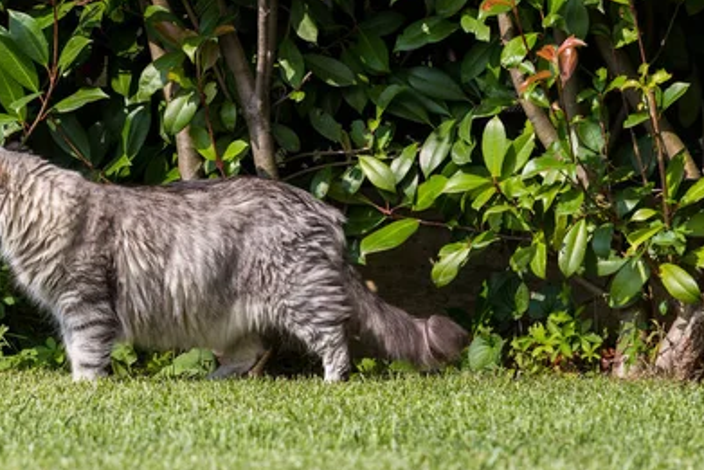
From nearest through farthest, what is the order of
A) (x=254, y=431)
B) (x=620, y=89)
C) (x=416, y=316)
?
(x=254, y=431), (x=620, y=89), (x=416, y=316)

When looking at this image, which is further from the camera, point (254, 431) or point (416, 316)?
point (416, 316)

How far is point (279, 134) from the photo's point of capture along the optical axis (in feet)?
42.8

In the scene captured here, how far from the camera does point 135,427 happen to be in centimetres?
931

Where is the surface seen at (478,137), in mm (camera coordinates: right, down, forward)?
(518, -400, 13089)

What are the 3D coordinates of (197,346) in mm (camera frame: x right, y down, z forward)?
(-626, 451, 12858)

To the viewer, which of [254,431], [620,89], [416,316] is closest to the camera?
[254,431]

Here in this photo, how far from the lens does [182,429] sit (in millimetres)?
9208

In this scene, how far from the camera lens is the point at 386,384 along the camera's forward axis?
38.6ft

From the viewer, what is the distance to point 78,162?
13692 mm

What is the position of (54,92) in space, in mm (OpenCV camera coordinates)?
(-1272, -609, 13625)

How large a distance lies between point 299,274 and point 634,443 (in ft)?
12.2

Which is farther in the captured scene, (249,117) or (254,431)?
(249,117)

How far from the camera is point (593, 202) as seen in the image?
11.8 m

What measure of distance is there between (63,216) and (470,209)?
1.60 metres

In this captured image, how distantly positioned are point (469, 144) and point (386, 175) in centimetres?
35

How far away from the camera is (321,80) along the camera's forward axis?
13.1 meters

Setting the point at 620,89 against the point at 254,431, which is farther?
the point at 620,89

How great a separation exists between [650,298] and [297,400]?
7.84 ft

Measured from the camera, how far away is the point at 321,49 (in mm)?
13199

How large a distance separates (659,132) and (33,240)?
2535mm

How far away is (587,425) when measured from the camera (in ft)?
30.9

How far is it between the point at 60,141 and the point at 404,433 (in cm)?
442
